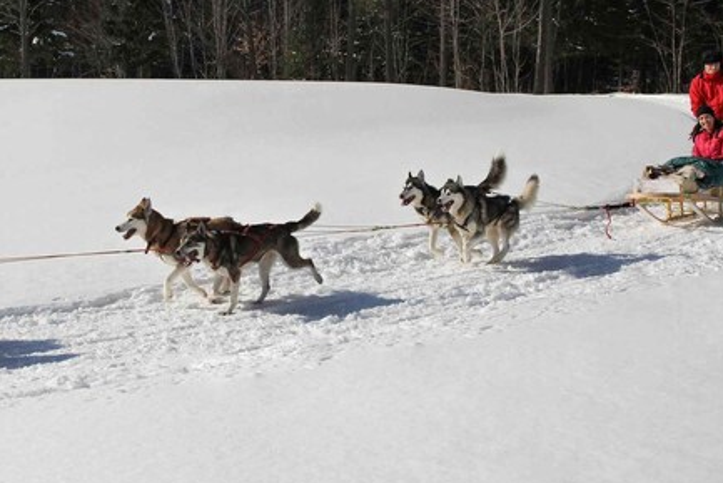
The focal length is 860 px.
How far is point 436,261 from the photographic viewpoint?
28.1 feet

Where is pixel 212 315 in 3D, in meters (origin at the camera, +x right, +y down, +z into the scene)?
(-1.22, 0.60, 6.94)

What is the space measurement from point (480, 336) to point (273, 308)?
2.01 metres

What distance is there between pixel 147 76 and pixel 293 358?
3029 cm

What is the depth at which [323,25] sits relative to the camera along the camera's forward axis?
36083 mm

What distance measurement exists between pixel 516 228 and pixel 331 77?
24968 millimetres

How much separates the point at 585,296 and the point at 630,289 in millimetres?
428

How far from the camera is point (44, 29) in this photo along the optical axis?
3281 centimetres

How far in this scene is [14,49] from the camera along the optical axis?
32.0 meters

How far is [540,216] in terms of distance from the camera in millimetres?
10178

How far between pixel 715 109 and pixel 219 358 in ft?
24.3

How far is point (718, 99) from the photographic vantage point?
34.7 ft

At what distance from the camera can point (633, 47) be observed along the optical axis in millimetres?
33765

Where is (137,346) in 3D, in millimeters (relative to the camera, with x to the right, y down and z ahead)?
(-1607, 755, 6027)

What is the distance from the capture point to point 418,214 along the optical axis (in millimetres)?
9234

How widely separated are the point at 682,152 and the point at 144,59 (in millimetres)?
23291

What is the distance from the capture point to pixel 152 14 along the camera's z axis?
3277 cm

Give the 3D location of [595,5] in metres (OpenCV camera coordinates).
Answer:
(8.37, -8.51, 32.23)
